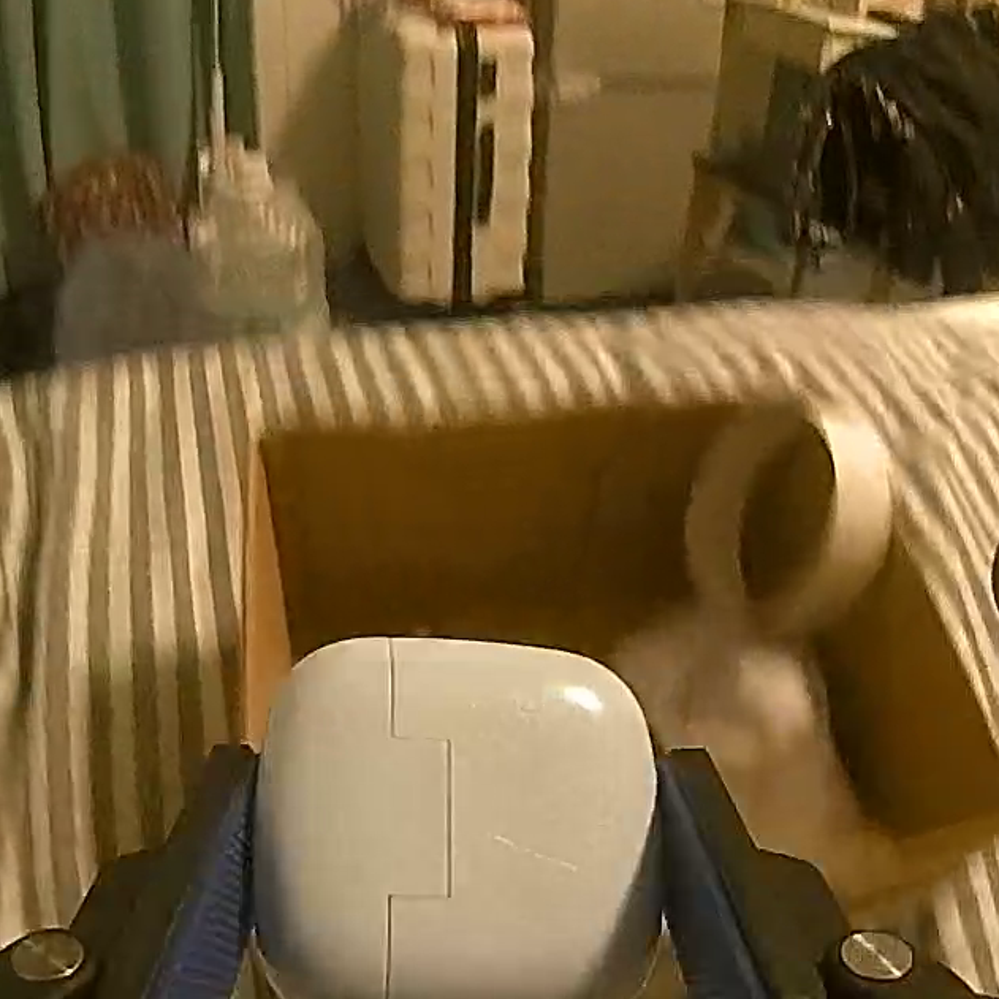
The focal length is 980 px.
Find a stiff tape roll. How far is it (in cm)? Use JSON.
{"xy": [850, 551], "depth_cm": 30.8}
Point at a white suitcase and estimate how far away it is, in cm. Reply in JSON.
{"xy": [445, 95], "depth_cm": 167.1}
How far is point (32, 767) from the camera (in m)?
0.313
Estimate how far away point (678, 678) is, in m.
0.325
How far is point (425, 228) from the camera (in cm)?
183.7
